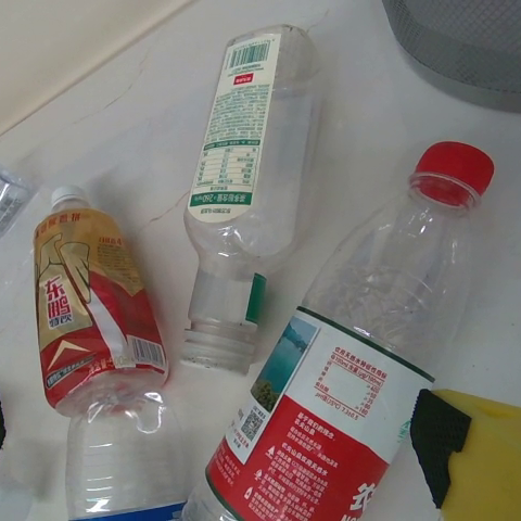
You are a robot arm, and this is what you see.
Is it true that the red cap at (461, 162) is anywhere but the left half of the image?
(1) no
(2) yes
(2) yes
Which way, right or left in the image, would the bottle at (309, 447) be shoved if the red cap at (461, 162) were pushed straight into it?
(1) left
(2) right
(1) left
